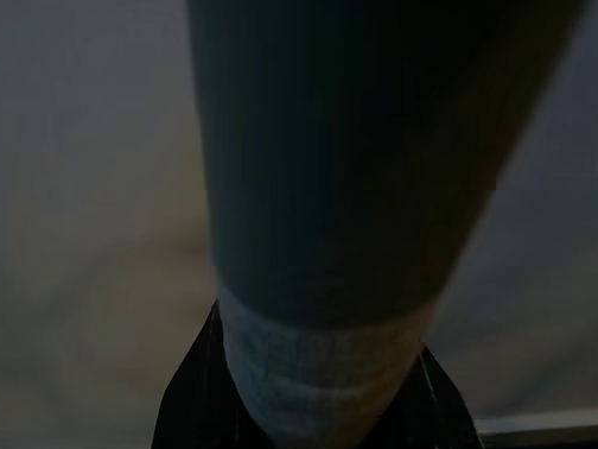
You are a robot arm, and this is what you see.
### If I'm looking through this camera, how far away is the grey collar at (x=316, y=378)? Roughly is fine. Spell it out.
six centimetres

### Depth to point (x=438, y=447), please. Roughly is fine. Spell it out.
six centimetres

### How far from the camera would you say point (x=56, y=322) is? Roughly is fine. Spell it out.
thirty-four centimetres

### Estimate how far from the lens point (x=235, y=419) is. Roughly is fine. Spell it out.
six centimetres

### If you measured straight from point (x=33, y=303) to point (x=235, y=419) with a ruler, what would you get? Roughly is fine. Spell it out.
thirty-one centimetres

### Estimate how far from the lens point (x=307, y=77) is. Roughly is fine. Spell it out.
five centimetres

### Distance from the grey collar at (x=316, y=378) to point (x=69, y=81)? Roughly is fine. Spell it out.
nineteen centimetres

